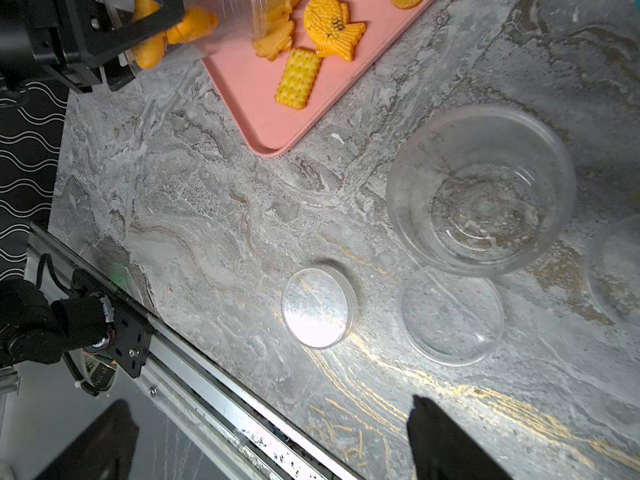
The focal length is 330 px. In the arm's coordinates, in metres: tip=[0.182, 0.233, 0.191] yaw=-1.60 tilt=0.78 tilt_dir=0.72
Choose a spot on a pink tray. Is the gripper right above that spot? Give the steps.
Pink tray: at (244, 75)
Going straight down, the gripper lands at: (413, 322)
Error right in the image ≈ -0.157 m
Error up in the image ≈ 0.219 m
Image right, in the arm's axes = (cos(yaw), sin(yaw)) = (cos(-1.60), sin(-1.60)) = (-0.029, -1.000)
Image up, in the arm's axes = (-sin(yaw), cos(yaw)) = (1.000, -0.029)
Move = error right * image right + error up * image up = -0.157 * (-0.029, -1.000) + 0.219 * (1.000, -0.029) = (0.224, 0.151) m
Goal = tip + move = (0.182, 0.233) + (0.224, 0.151) = (0.406, 0.384) m
Distance to move = sqrt(0.224^2 + 0.151^2) = 0.270 m
Lined up (within 0.02 m)? 0.270 >= 0.02, so no
